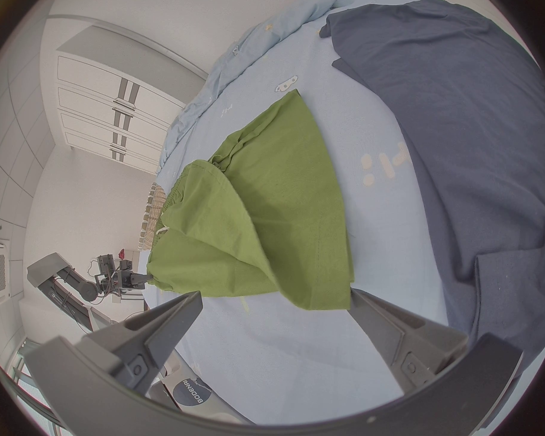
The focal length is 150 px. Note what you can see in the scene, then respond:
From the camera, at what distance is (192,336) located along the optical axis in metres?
0.241

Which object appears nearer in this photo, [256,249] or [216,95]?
[256,249]

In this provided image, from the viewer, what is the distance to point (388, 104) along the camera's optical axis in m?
0.110

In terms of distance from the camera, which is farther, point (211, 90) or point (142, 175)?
point (142, 175)

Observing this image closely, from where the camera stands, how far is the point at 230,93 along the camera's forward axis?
0.424 metres

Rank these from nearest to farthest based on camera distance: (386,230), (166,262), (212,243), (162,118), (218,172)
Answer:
(386,230) → (212,243) → (218,172) → (166,262) → (162,118)

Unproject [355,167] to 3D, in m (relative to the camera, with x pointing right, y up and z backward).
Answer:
(0.077, 0.046, -0.130)

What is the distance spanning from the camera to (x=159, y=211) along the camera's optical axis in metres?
0.457

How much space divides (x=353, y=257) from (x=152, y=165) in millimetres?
2556

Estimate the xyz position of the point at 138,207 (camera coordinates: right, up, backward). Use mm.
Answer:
(-2369, 189, -2183)

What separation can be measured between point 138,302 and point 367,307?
4066 mm

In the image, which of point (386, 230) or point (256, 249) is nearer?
point (386, 230)

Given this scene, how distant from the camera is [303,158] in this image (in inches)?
6.38

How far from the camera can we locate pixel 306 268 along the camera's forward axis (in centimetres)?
12.4

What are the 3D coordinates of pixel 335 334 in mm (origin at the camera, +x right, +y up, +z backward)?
(53, -97, -106)

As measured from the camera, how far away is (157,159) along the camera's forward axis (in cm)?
168.3

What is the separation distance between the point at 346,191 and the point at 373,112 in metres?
0.095

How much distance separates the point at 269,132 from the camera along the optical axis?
21.3cm

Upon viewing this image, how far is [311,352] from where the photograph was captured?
11.2 centimetres

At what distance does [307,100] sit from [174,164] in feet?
2.434

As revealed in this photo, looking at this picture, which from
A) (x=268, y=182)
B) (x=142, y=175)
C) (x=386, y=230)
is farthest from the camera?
(x=142, y=175)

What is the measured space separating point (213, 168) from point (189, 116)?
67.6cm

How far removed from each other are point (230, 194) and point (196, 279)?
5.83 inches
